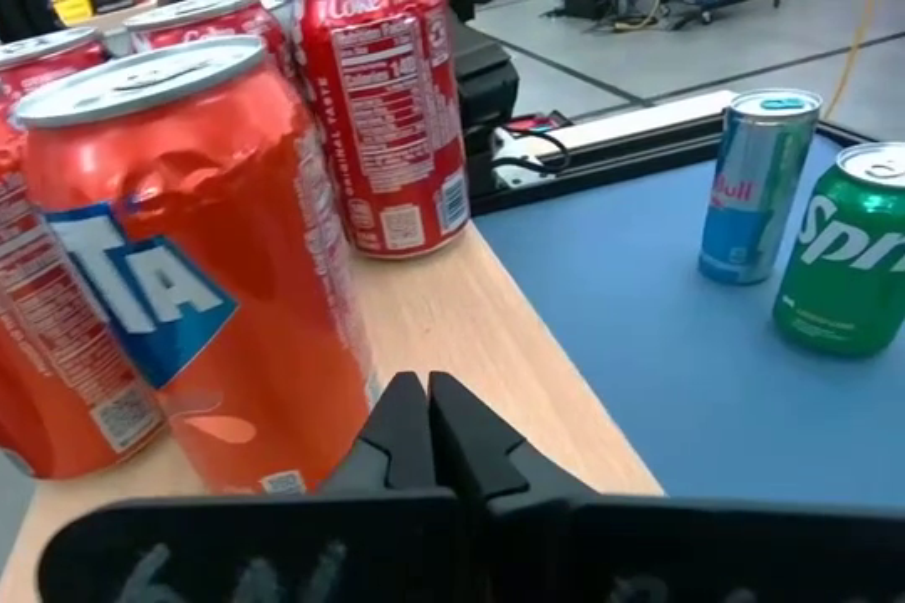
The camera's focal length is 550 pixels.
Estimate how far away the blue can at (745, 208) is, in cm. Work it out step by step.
True span ≈ 14.1 cm
Edges: (724, 283), (779, 89)
Span in pixels = √((779 - 724)² + (283 - 89)²) = 202 px
Depth = focal length · true span / span in pixels = 550 · 14.1 / 202 = 38.4 cm
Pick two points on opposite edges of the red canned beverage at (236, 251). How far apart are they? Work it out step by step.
True span ≈ 5.8 cm
Edges: (112, 326), (331, 195)
Span in pixels = √((331 - 112)² + (326 - 195)²) = 255 px
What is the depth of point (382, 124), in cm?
21.5
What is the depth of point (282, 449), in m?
0.14
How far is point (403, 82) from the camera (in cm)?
20.7
